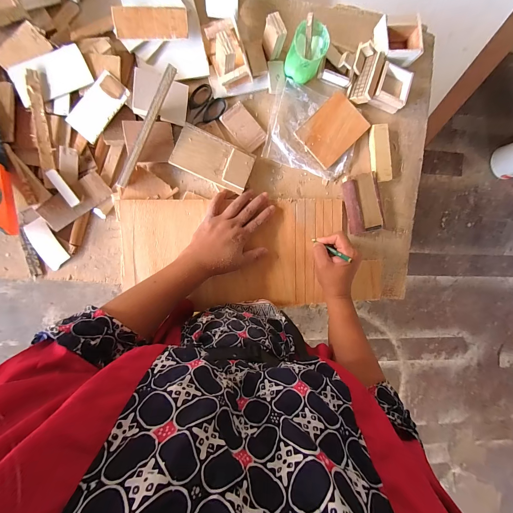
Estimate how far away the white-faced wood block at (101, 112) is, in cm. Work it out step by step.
Edges: (118, 80), (78, 133)
True size: about 9.8 cm
Size in the image = sqrt((118 - 78)^2 + (133 - 80)^2) = 66 px
Focal length: about 250 px
Distance = focal length * true size / size in the image = 250 * 9.8 / 66 = 37.1 cm
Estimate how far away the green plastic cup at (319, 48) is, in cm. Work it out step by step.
Edges: (319, 21), (296, 83)
True size: about 10.7 cm
Size in the image = sqrt((319 - 296)^2 + (83 - 21)^2) = 66 px
Distance = focal length * true size / size in the image = 250 * 10.7 / 66 = 40.5 cm
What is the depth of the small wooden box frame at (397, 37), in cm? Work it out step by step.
Edges: (404, 16), (404, 67)
True size: about 9.1 cm
Size in the image = 67 - 16 = 51 px
Distance = focal length * true size / size in the image = 250 * 9.1 / 51 = 44.6 cm
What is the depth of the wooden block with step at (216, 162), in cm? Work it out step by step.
Edges: (175, 143), (249, 177)
True size: about 13.4 cm
Size in the image = sqrt((249 - 175)^2 + (177 - 143)^2) = 81 px
Distance = focal length * true size / size in the image = 250 * 13.4 / 81 = 41.4 cm
